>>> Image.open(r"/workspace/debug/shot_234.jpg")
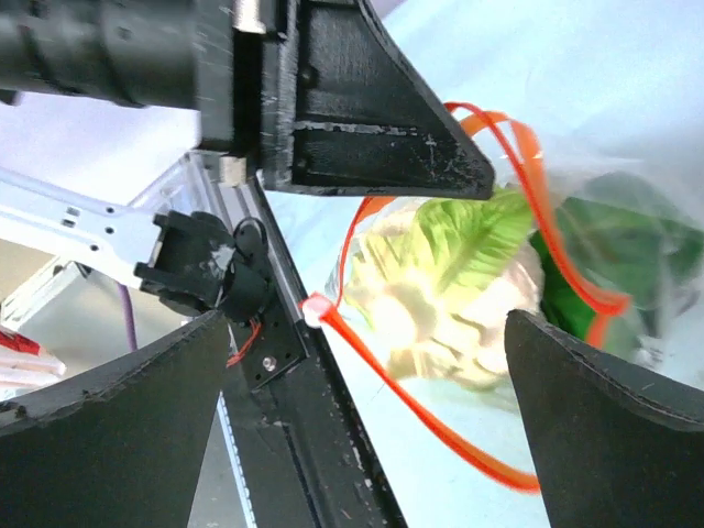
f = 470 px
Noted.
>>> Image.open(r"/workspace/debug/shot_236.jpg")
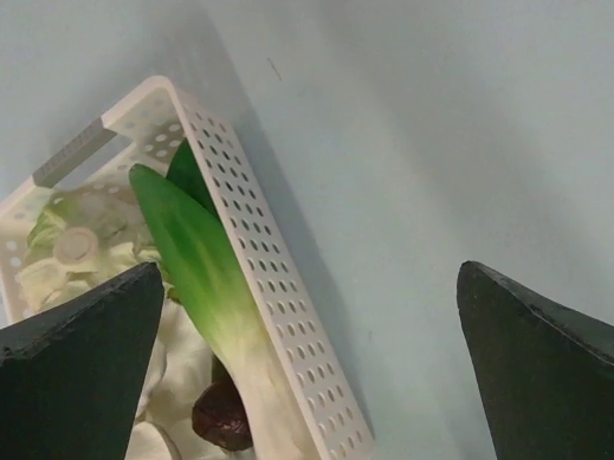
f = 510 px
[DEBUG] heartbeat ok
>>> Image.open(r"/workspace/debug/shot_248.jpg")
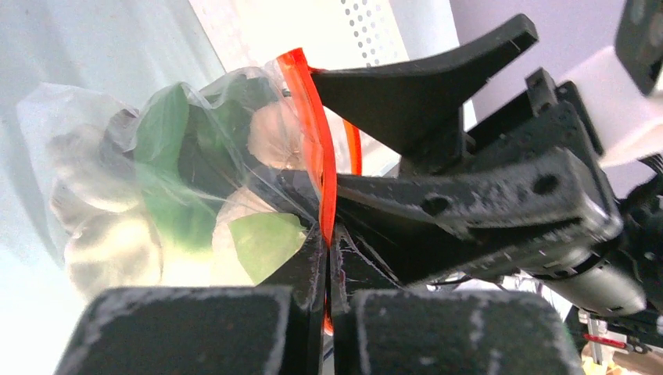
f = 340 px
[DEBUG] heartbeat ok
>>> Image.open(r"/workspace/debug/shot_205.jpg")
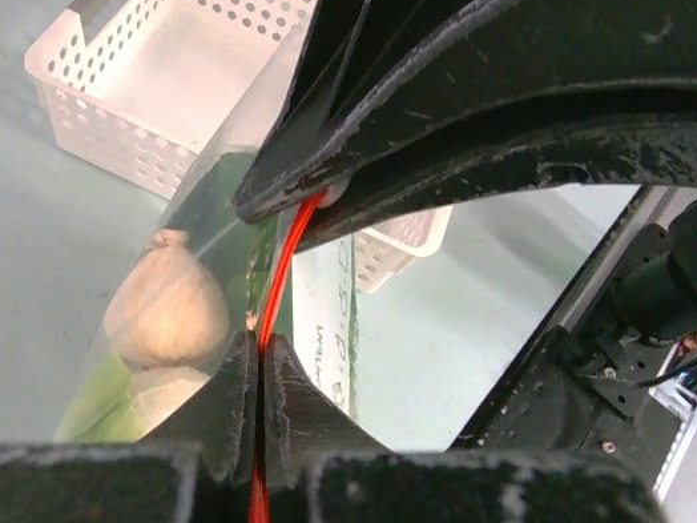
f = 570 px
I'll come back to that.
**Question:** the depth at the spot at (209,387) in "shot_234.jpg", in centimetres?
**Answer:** Approx. 13.2 centimeters.

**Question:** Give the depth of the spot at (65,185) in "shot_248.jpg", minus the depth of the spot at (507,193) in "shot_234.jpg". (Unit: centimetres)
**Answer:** 6.7 centimeters.

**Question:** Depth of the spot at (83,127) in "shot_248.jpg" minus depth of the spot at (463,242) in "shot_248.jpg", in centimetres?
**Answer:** Approx. 16.0 centimeters.

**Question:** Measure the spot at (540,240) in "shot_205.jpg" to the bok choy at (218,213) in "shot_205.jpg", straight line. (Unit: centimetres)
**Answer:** Approx. 42.2 centimeters.

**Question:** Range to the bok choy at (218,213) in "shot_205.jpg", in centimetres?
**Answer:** Approx. 16.9 centimeters.

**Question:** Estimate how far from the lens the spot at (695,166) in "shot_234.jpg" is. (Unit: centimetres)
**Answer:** Approx. 36.9 centimeters.

